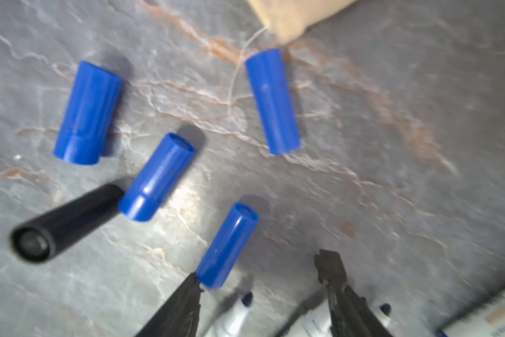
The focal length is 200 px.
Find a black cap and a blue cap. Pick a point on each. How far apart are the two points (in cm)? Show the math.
Black cap: at (63, 222), depth ≈ 6.5 cm
Blue cap: at (227, 246), depth ≈ 8.6 cm
Offset in the image plane ≈ 5.1 cm
Depth offset = 8.6 - 6.5 = 2.1 cm
Straight-line distance = √(offset in the image plane² + depth offset²) = √(5.1² + 2.1²) = 5.5 cm
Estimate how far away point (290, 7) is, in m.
0.069
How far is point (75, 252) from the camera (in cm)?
9.6
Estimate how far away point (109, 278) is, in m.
0.099
